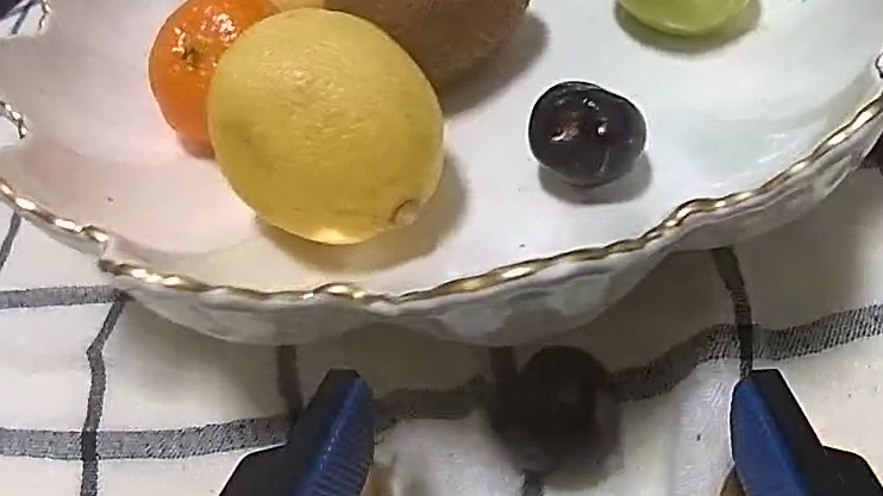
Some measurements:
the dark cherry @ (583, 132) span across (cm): 3
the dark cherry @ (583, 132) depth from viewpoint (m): 0.18
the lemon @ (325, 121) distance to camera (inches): 6
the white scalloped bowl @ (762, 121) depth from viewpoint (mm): 192
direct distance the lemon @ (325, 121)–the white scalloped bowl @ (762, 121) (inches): 4
